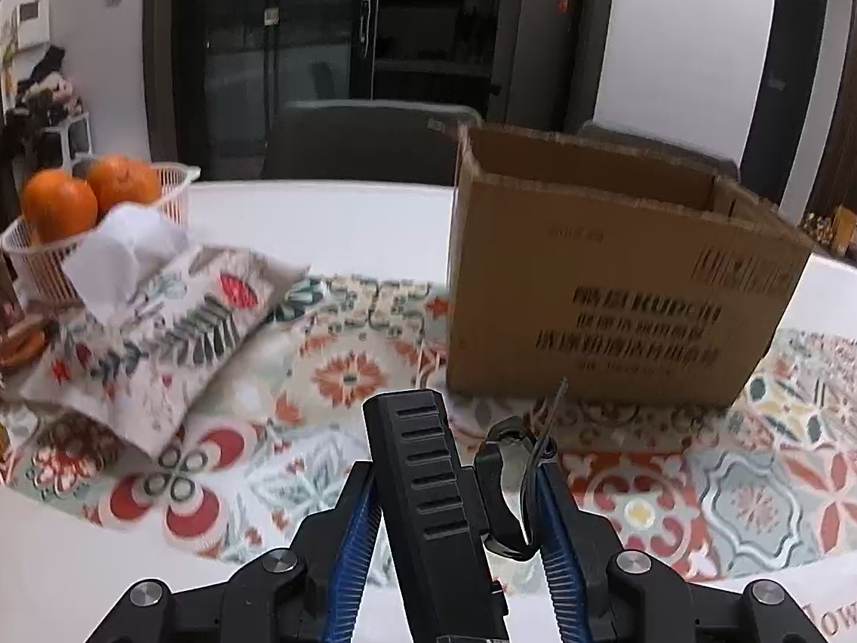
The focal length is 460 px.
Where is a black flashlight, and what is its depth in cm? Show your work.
Pixel: (434, 525)
Endpoints: (389, 543), (486, 522)
Size in pixels = √((486 - 389)² + (543 - 522)²) = 99 px
Actual size ≈ 2.1 cm
Distance = focal length × actual size / size in pixels = 460 × 2.1 / 99 = 9.8 cm
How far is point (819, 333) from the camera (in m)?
0.442
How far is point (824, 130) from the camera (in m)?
1.807
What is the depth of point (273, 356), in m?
0.324
